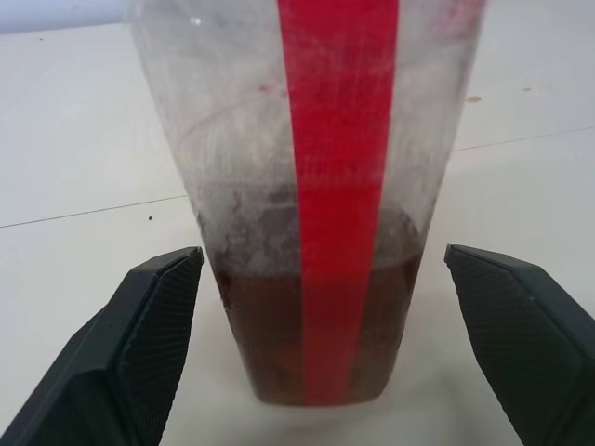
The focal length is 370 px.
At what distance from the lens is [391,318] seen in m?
0.088

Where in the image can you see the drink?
(271, 330)

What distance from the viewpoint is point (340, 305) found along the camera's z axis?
75 millimetres

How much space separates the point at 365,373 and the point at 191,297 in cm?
5.1

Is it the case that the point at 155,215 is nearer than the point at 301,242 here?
No

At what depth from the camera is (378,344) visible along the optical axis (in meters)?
0.092

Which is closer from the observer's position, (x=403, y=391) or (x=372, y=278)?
(x=372, y=278)

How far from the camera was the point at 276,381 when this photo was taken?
99 millimetres

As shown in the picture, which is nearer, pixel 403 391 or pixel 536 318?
pixel 536 318

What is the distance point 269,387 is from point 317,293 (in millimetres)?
46

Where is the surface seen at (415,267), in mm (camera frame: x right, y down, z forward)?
(27, 9, 83)

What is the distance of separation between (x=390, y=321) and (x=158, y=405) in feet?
0.177

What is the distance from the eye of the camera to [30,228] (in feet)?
0.577

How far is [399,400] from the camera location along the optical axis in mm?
103

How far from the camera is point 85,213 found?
0.596ft

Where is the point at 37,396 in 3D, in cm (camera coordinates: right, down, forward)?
(-4.0, 2.6, 5.5)

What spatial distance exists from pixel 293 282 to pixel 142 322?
0.028m

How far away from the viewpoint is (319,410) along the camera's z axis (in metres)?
0.108
